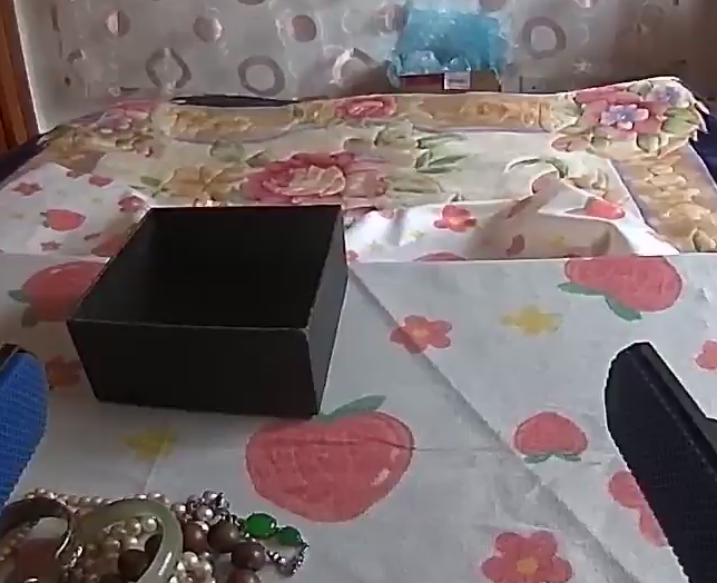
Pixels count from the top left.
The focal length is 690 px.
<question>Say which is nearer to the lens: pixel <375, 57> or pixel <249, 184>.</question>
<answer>It looks like pixel <249, 184> is nearer.</answer>
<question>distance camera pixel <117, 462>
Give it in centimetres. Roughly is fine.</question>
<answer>Its depth is about 33 centimetres.</answer>
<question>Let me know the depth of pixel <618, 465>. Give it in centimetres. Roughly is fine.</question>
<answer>It's roughly 30 centimetres from the lens.</answer>
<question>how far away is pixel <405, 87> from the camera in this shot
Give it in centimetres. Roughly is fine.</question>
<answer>Depth: 201 centimetres.</answer>
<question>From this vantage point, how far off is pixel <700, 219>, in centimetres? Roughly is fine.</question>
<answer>The camera is 101 centimetres from pixel <700, 219>.</answer>
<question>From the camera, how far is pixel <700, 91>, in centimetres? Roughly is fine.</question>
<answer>Roughly 209 centimetres from the viewpoint.</answer>
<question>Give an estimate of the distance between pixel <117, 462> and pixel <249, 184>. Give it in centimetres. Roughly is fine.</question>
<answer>I'd say 99 centimetres.</answer>
